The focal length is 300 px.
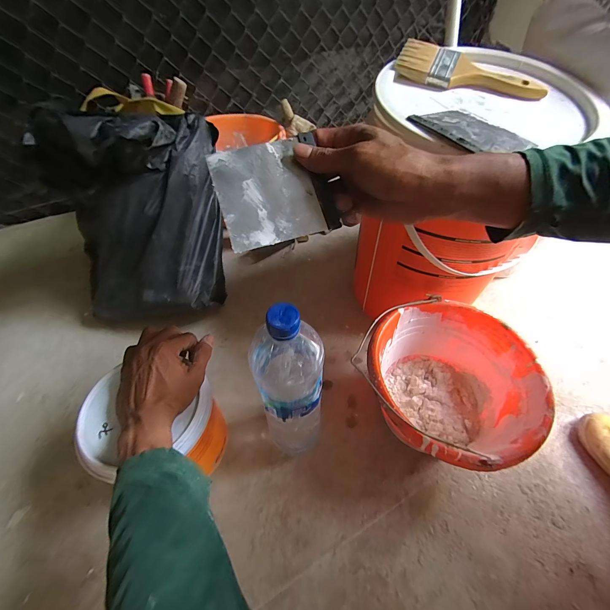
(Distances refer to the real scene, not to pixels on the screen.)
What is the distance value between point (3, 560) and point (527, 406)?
0.762 m

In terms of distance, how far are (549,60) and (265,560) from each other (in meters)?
0.829

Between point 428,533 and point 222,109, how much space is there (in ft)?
3.988

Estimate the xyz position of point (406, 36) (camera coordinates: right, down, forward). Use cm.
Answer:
(36.8, -97.6, 110.8)

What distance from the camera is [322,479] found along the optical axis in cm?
48.3

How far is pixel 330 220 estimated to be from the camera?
0.956ft

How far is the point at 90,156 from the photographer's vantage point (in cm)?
44.3

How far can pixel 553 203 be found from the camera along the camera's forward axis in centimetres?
25.9

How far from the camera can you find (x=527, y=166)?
25.5 centimetres

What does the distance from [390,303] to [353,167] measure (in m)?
0.431

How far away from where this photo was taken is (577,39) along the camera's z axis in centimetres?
43.7

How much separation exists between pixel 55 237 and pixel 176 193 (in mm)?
582

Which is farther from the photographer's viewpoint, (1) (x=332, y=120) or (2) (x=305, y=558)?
(1) (x=332, y=120)

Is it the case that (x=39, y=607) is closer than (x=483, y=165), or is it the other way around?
(x=483, y=165)

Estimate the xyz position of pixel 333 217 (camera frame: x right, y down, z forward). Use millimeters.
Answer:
(28, -84, 293)

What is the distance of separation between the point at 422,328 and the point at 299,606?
43.3cm

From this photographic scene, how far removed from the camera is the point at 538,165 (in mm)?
254

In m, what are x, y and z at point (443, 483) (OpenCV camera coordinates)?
(0.216, 0.279, 0.475)

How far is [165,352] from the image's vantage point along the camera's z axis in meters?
0.370

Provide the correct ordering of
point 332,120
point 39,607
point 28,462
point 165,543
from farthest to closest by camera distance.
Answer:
point 332,120
point 28,462
point 39,607
point 165,543

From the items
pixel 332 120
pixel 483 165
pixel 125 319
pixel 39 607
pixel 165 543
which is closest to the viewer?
pixel 165 543

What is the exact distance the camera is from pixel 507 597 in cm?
39.6

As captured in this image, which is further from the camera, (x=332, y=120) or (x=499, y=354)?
(x=332, y=120)
